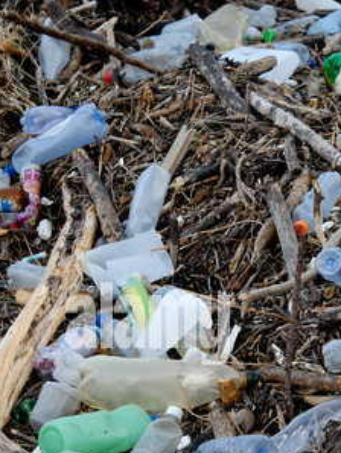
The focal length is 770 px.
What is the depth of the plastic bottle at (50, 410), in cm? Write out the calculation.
Endpoints: (76, 389), (34, 432)
Actual size ≈ 26.7 cm
Apparent size = √((76 - 34)² + (432 - 389)²) = 60 px
Distance = focal length × actual size / apparent size = 770 × 26.7 / 60 = 342.6 cm
